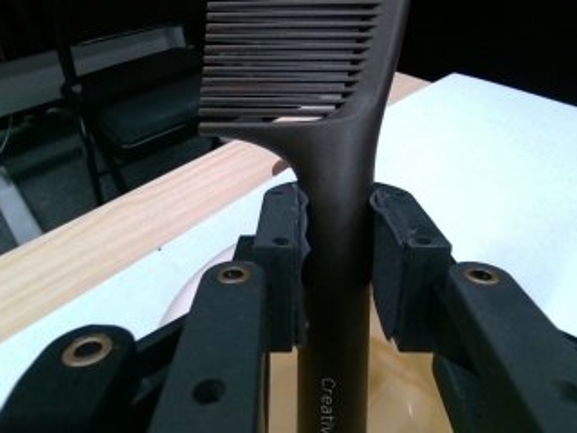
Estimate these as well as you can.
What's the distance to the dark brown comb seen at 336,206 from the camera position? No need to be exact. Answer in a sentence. The dark brown comb seen at 336,206 is at a depth of 10 centimeters.
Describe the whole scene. A black robotic gripper holds a dark comb upright by its handle, with its teeth pointing to the left. Behind it is a light wood table partly covered by a white sheet, with something yellowish and shiny below the gripper. A dark chair stands in the dim background on the left.
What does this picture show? A black gripper is holding a dark comb upright above a table with a white surface on it.
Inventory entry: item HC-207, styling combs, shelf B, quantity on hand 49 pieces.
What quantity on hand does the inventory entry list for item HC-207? The entry lists 49 pieces on hand.
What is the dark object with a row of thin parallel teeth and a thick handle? A comb
